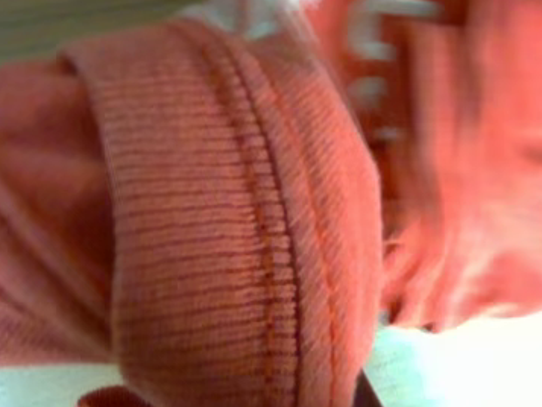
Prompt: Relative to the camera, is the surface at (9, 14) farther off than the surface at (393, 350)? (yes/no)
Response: no

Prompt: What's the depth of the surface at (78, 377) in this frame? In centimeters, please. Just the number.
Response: 24.6

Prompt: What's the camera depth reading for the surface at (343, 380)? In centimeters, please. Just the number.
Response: 7.3

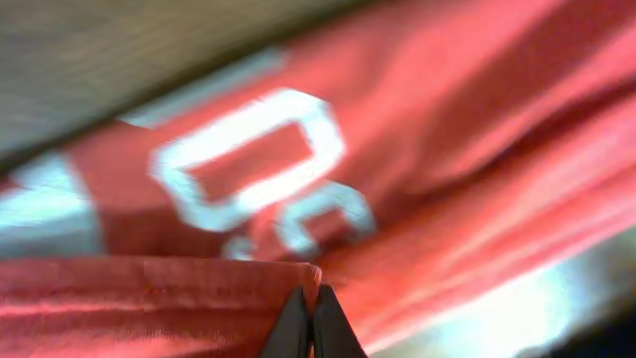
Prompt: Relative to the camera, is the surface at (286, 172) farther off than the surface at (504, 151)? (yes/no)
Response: no

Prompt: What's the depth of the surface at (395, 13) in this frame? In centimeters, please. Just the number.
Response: 9.5

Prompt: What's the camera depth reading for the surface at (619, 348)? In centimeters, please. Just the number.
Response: 26.3

